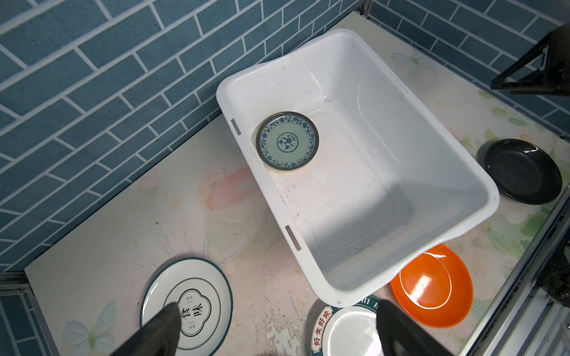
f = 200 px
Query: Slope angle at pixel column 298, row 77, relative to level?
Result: approximately 84 deg
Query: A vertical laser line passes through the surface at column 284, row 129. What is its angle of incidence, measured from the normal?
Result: approximately 10 deg
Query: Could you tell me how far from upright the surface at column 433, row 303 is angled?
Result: approximately 87 deg
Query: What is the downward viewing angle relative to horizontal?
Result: approximately 66 deg
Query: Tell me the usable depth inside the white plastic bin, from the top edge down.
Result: approximately 6 inches
